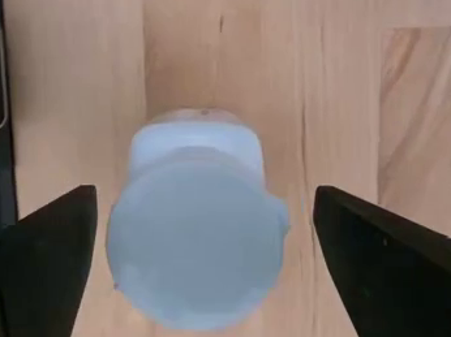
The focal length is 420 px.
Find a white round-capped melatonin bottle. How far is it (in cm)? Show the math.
Position in the image: (194, 233)
Endpoints: (113, 204), (285, 235)
Apparent size = sqrt((285 - 113)^2 + (235 - 204)^2) = 175 px
Actual size ≈ 3.7 cm
Distance = focal length * actual size / apparent size = 420 * 3.7 / 175 = 8.9 cm
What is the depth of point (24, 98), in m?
0.176
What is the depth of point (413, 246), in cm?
7.1
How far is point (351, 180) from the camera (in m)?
0.170
